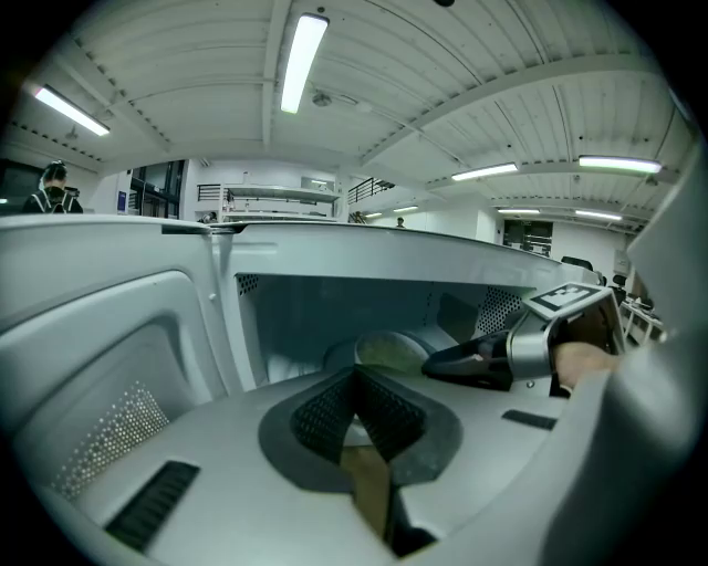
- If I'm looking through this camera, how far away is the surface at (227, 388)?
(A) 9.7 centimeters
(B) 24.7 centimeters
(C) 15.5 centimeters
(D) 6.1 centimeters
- (A) 9.7 centimeters
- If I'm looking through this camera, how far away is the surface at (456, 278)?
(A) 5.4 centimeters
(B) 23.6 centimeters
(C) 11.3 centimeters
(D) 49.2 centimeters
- (C) 11.3 centimeters
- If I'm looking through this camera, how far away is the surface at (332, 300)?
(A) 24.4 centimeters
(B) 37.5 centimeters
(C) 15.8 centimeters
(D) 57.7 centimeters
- (B) 37.5 centimeters
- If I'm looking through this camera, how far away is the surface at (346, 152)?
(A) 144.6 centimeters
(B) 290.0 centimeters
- (B) 290.0 centimeters
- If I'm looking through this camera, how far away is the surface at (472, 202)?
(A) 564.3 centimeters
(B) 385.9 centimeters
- (B) 385.9 centimeters
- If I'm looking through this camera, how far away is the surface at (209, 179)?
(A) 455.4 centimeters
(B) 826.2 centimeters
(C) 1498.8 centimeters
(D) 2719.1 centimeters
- (A) 455.4 centimeters
